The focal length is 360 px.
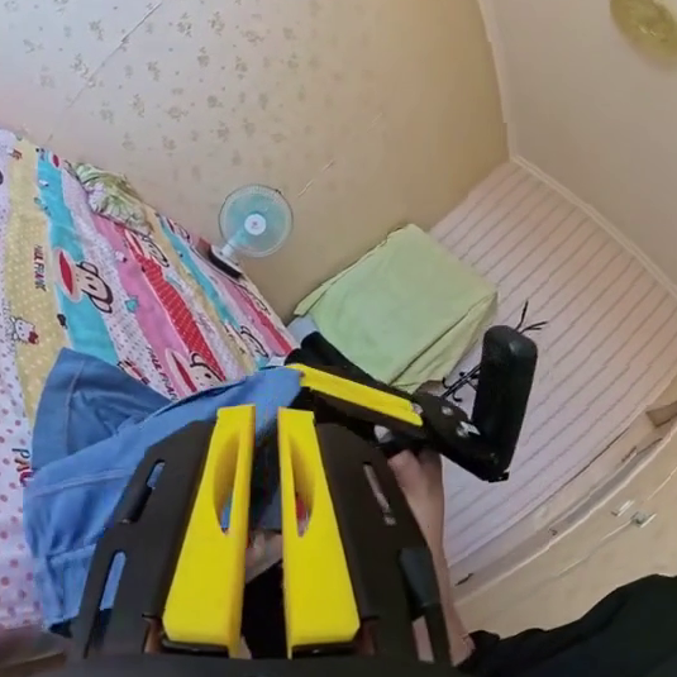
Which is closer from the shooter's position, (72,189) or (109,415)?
(109,415)

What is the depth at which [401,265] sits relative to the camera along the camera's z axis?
2.618m

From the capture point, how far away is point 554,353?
2.515 metres

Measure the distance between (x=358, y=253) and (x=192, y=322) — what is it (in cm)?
196.3

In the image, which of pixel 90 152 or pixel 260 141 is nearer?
pixel 90 152

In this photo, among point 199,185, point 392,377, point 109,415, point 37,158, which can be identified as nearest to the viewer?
point 109,415

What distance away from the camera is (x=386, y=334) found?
2.415 m

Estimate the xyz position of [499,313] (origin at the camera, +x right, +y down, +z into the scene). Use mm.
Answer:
(1247, -234, 2702)

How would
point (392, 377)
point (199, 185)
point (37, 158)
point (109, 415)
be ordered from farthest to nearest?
1. point (392, 377)
2. point (199, 185)
3. point (37, 158)
4. point (109, 415)

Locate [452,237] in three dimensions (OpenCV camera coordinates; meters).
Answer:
(0.974, -0.876, 3.003)

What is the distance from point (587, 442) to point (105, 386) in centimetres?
294.9

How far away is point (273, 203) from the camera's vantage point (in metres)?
1.698

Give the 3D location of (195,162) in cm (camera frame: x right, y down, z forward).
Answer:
(-65.0, -89.3, 158.7)

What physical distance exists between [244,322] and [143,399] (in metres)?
0.852

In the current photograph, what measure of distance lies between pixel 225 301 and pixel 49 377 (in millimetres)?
1015

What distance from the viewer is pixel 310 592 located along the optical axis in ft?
0.195

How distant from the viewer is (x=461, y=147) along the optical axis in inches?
100.99

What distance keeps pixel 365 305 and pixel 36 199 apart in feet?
6.755

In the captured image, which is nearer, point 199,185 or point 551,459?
point 199,185

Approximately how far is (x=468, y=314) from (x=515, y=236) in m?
1.035

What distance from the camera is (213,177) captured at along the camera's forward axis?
67.03 inches

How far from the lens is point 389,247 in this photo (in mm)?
2713

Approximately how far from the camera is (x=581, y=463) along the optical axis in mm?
2262
